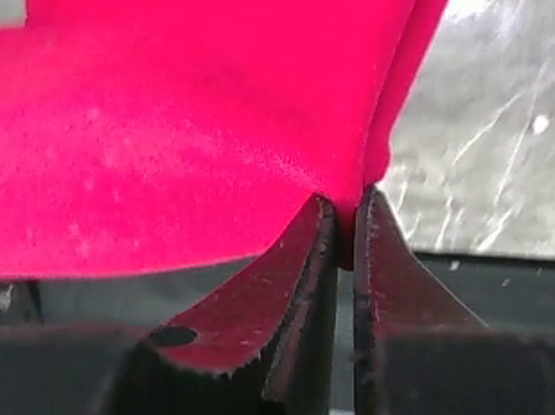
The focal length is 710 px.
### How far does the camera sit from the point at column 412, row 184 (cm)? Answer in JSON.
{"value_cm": 35.0}

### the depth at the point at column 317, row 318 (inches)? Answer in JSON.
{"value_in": 3.8}

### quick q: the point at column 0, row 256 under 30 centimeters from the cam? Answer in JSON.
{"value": true}

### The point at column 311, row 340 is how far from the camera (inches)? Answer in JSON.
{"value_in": 3.5}

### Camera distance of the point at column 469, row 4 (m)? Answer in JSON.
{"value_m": 0.289}

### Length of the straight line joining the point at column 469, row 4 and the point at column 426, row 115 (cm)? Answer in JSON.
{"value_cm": 5.8}

